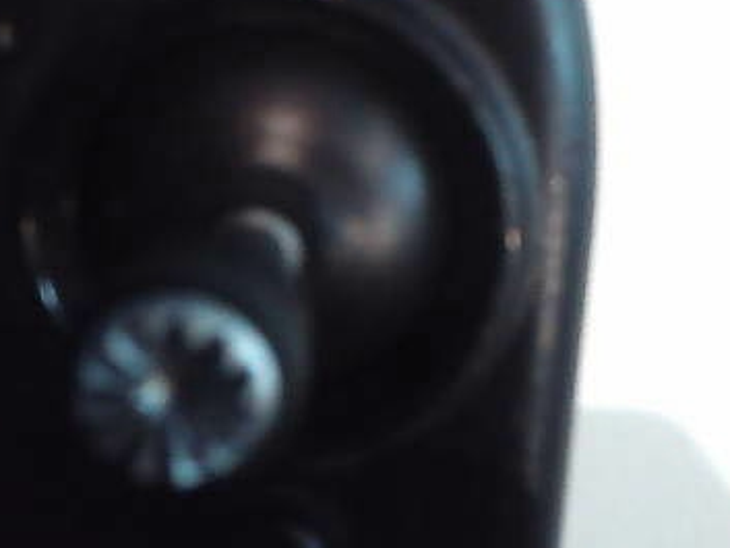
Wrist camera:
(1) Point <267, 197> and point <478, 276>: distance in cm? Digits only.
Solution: 1.7
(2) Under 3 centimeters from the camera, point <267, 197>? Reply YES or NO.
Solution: NO
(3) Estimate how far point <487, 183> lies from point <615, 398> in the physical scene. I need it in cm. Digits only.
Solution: 5.0
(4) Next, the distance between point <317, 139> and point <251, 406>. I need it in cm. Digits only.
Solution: 2.0
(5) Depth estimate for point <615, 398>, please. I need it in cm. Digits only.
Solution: 11.0
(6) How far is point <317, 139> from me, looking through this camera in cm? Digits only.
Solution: 6.9
